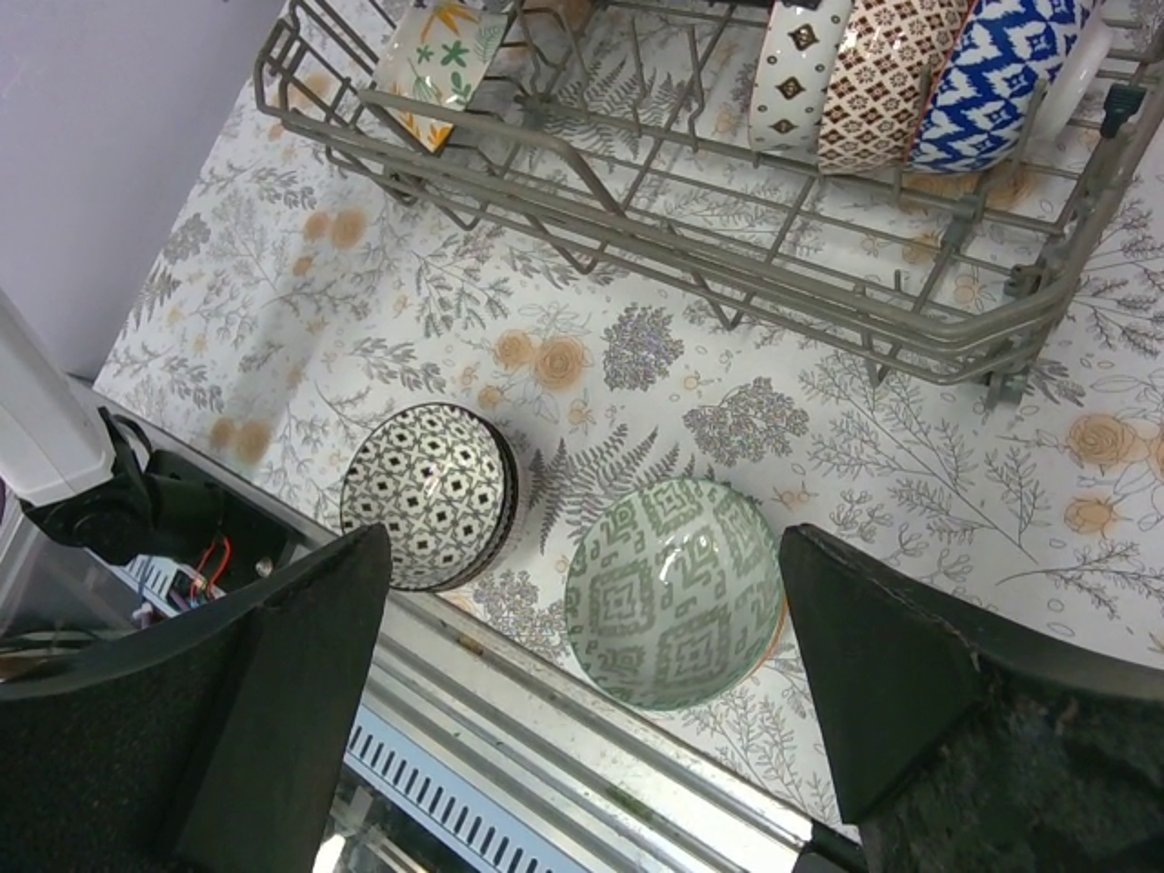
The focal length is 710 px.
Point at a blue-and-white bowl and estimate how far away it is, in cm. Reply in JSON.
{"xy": [1015, 40], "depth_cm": 29.1}
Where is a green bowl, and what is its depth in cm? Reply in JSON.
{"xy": [673, 582], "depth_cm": 40.2}
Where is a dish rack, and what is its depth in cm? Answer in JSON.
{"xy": [595, 144], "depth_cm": 53.0}
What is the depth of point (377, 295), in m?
0.584
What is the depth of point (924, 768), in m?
0.086
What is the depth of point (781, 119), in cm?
36.8
